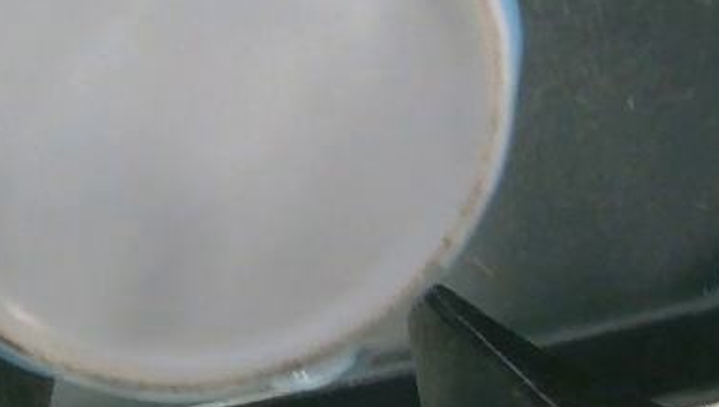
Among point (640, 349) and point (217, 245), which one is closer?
point (217, 245)

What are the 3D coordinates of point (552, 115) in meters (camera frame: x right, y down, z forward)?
(0.047, -0.022, 0.209)

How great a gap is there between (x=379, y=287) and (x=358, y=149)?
20 mm

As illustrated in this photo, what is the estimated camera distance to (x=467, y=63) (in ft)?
0.310

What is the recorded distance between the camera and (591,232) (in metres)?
0.230

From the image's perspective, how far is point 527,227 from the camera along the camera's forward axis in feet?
0.731

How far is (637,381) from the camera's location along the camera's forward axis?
23.9cm

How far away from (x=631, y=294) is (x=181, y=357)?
17.7cm

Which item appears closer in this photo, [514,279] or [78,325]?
[78,325]

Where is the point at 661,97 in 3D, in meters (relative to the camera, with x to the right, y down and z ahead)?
(0.075, -0.027, 0.216)

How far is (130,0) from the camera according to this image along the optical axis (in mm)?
79

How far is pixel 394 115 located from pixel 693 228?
0.561 ft

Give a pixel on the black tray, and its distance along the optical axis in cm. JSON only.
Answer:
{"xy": [671, 6], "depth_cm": 20.5}

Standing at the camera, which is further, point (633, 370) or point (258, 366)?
point (633, 370)

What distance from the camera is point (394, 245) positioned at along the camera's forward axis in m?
0.103

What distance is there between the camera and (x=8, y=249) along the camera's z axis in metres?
0.086

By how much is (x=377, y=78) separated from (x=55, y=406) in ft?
0.516

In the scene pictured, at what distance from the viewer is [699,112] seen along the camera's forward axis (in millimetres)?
222
